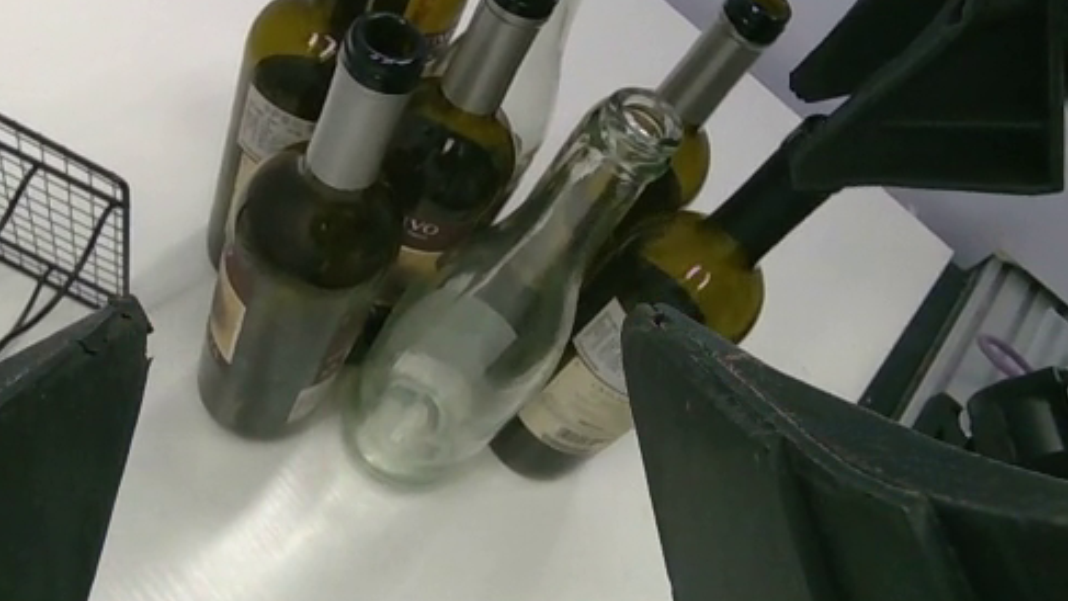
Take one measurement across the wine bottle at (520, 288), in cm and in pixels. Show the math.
Actual size ≈ 6.1 cm
Endpoints: (471, 242), (570, 336)
Size in pixels = sqrt((570 - 471)^2 + (336 - 242)^2) = 137 px
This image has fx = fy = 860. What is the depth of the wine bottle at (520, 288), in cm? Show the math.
Depth = focal length * actual size / size in pixels = 860 * 6.1 / 137 = 38.3 cm
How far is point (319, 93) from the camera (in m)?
0.40
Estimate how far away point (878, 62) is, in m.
0.34
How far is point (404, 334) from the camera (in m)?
0.42
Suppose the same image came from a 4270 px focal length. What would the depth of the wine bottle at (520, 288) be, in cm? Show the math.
Depth = focal length * actual size / size in pixels = 4270 * 6.1 / 137 = 190.1 cm
